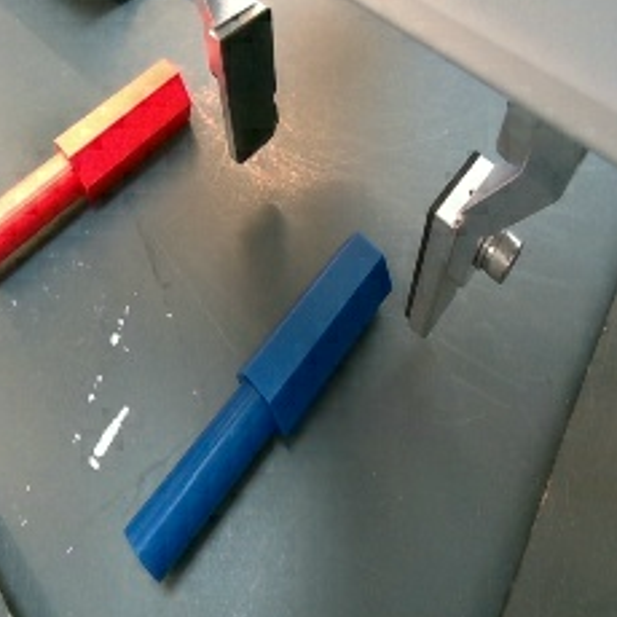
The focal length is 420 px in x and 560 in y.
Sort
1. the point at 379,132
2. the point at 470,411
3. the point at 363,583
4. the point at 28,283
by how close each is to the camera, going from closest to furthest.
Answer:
the point at 363,583, the point at 470,411, the point at 28,283, the point at 379,132

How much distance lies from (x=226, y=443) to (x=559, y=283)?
0.13m

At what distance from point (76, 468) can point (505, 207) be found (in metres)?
0.14

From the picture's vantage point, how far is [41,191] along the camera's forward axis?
0.16 m

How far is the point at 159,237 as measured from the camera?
17.2 cm

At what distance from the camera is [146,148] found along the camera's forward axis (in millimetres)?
184

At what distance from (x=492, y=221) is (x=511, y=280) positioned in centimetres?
7.1

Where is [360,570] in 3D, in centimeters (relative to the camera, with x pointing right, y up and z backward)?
(1.5, -5.7, -12.2)

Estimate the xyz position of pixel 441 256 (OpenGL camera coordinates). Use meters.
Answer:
(0.036, 0.011, -0.112)

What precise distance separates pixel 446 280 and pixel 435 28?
0.06m

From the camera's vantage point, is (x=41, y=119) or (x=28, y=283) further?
(x=41, y=119)

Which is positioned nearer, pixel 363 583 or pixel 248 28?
pixel 363 583

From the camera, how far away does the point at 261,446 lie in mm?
127

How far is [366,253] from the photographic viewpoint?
142 millimetres

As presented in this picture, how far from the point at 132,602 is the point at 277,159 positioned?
0.453ft

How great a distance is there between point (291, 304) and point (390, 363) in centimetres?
4.0

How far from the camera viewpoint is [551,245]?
0.17 m

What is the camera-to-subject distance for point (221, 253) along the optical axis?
0.551 feet

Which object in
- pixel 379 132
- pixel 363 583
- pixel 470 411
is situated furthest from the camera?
pixel 379 132

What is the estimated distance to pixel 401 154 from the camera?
0.622 feet

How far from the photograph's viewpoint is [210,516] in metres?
0.13

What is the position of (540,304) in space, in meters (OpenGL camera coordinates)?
(0.088, 0.001, -0.157)

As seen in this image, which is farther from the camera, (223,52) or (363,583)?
(223,52)
